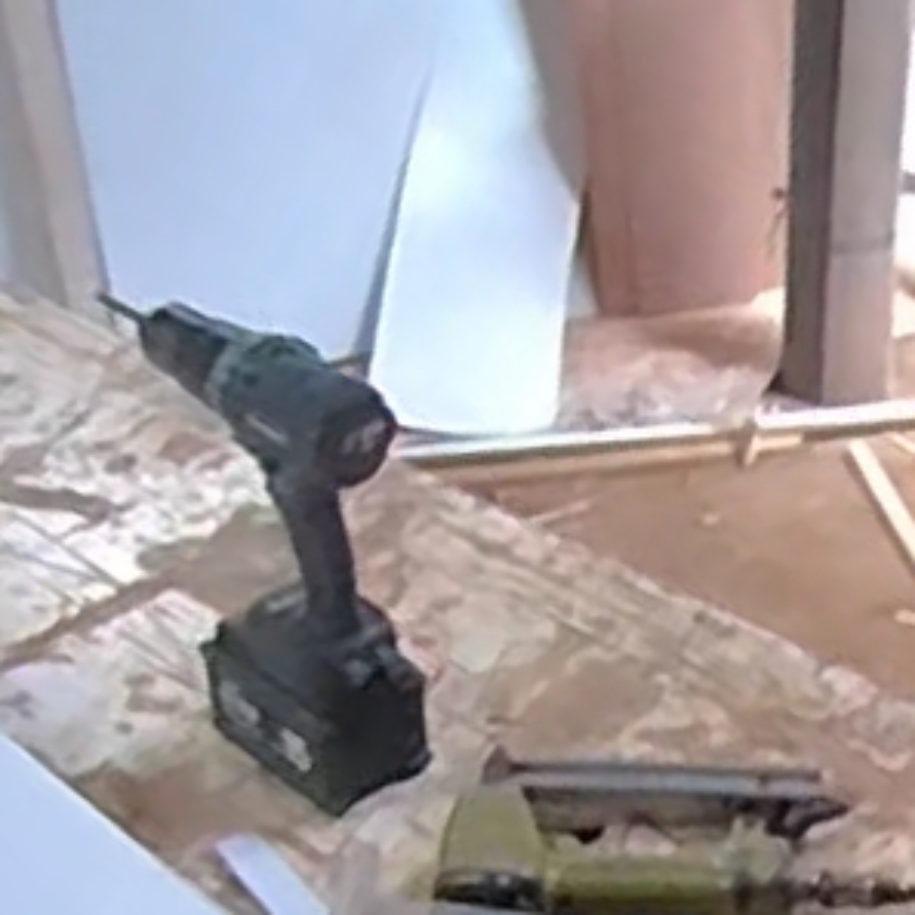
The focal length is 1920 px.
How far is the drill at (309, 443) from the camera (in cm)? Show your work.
Opposite edges: (199, 312), (333, 818)
Real size: about 31.7 cm
Size in pixels = sqrt((333 - 199)^2 + (818 - 312)^2) = 523 px
Depth = focal length * real size / size in pixels = 1920 * 31.7 / 523 = 116.4 cm
